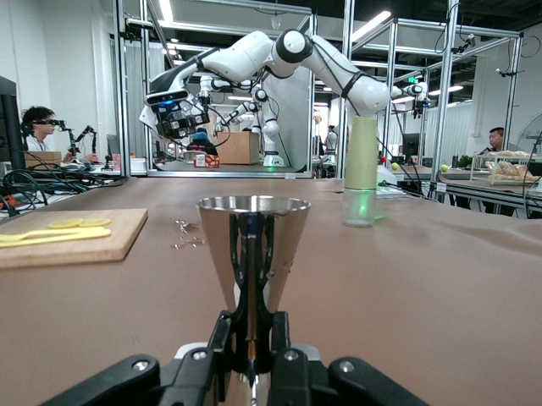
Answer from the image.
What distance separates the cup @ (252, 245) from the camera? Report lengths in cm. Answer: The cup @ (252, 245) has a depth from the camera of 11.7 cm.
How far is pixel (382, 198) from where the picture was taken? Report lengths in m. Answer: From the lens, pixel (382, 198) is about 1.163 m away.
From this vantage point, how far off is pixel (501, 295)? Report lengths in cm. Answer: The camera is separated from pixel (501, 295) by 38.2 cm.
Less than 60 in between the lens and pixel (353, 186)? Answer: yes
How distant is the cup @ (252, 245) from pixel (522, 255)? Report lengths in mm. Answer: Pixel (522, 255) and the cup @ (252, 245) sit about 601 mm from each other.
